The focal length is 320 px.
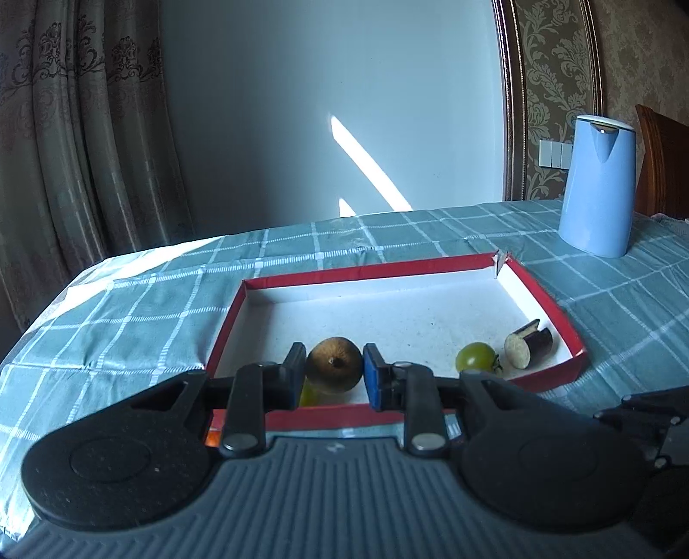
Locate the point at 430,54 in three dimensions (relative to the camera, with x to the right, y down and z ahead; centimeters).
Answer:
(31.3, -72.1, 84.7)

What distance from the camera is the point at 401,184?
1077mm

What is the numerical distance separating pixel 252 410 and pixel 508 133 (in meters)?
1.054

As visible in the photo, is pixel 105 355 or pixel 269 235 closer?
pixel 105 355

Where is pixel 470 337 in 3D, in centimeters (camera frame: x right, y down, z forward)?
(13.1, 6.3, 28.7)

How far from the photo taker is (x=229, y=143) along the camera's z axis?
43.01 inches

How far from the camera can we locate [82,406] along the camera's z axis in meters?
0.225

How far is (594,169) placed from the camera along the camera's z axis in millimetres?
371

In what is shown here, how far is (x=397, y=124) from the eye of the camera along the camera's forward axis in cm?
98.1

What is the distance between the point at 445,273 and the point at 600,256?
0.316m

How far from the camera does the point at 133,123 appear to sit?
883mm

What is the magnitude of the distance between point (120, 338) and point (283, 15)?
3.664ft

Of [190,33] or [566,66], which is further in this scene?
[190,33]

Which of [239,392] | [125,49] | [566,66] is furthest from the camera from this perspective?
[125,49]

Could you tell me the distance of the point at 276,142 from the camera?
1075mm

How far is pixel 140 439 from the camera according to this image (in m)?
0.054

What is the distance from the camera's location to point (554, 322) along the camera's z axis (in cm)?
25.3

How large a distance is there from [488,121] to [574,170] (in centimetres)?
60.8

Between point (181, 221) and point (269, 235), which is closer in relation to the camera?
point (269, 235)

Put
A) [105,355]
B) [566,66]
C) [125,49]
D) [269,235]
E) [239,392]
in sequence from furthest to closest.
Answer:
[125,49] → [566,66] → [269,235] → [105,355] → [239,392]

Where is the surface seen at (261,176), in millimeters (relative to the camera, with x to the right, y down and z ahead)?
(-277, -361, 1141)

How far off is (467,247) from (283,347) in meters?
0.318

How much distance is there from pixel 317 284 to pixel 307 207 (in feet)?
2.802
